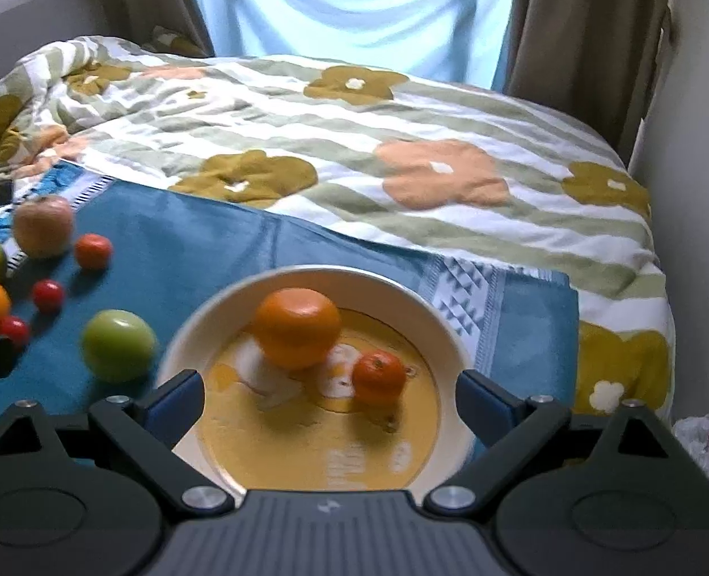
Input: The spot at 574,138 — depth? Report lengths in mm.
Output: roughly 993 mm
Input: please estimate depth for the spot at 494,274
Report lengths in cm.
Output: roughly 36.3 cm
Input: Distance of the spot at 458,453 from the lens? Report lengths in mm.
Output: roughly 222 mm
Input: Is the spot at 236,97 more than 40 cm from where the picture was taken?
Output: yep
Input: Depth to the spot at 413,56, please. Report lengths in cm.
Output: roughly 139.3 cm
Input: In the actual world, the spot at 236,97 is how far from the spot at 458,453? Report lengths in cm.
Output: roughly 109.5 cm
